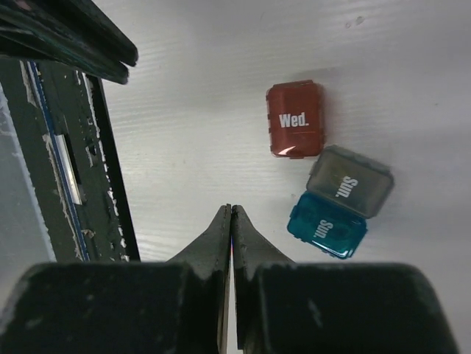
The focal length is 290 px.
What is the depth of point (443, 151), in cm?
14.7
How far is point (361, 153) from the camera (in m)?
0.16
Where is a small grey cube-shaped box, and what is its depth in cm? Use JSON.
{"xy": [350, 180], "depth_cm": 15.0}
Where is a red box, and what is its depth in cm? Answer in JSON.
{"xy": [295, 103], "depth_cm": 15.0}
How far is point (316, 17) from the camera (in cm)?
15.4
